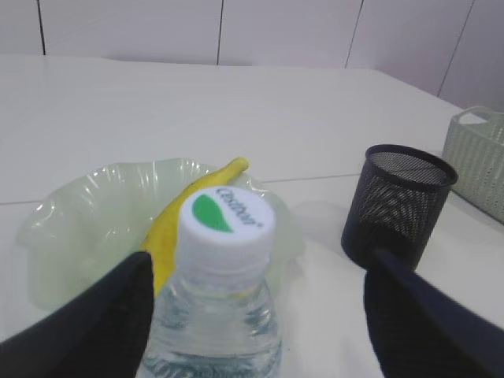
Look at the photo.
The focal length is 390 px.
lateral move to align with the banana: Left 7 cm
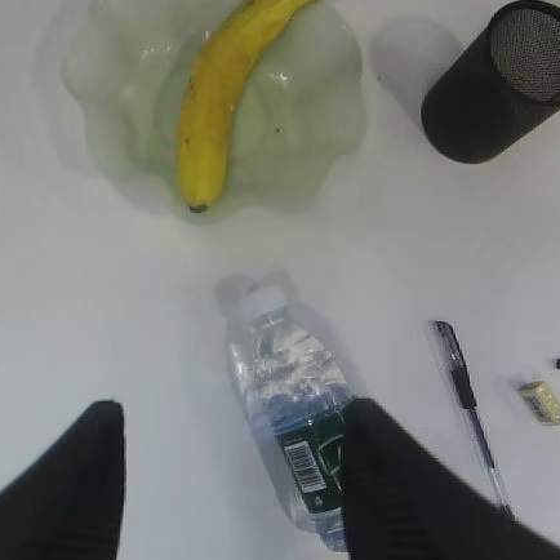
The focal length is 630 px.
lateral move to align with the bottle: Right 4 cm
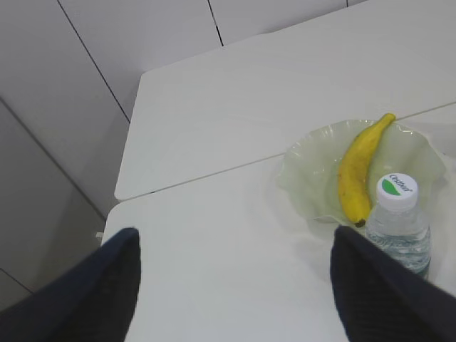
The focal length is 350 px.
lateral move to align with the banana: Right 18 cm
